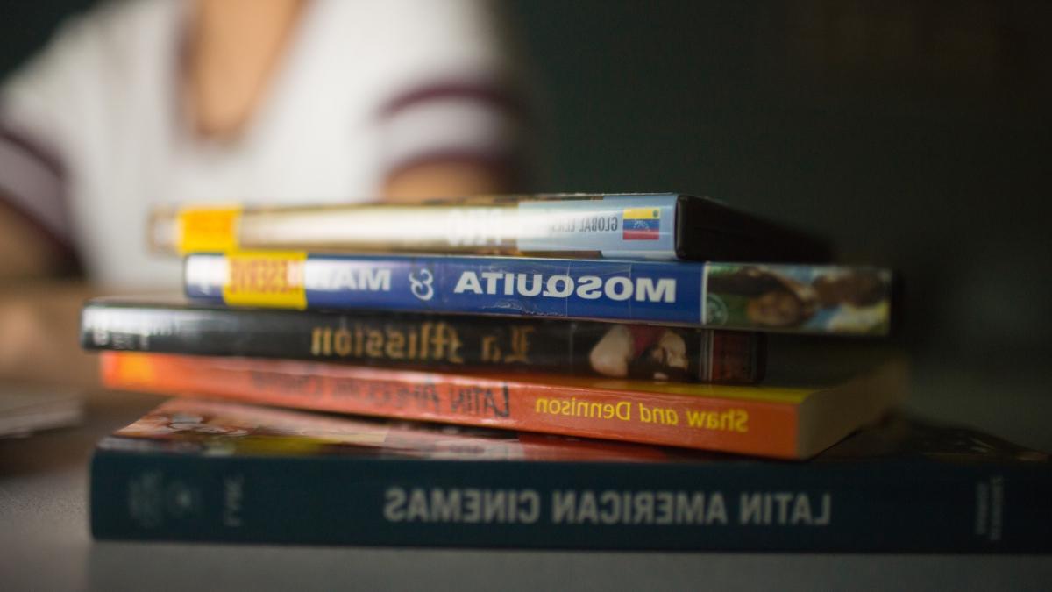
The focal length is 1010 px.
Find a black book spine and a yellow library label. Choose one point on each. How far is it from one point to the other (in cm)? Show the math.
Black book spine: pixel (428, 339), depth ≈ 28.3 cm
Yellow library label: pixel (265, 279), depth ≈ 29.3 cm
Offset across the image ≈ 5.1 cm
Depth offset = 29.3 − 28.3 = 1.0 cm
Distance = √(offset across the image² + depth offset²) = √(5.1² + 1.0²) = 5.2 cm
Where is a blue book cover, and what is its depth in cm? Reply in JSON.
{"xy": [557, 288], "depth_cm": 26.8}
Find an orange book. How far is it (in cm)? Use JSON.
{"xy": [536, 402], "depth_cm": 27.3}
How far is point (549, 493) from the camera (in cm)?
24.9
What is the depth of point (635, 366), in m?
0.275
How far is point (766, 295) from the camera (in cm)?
25.3
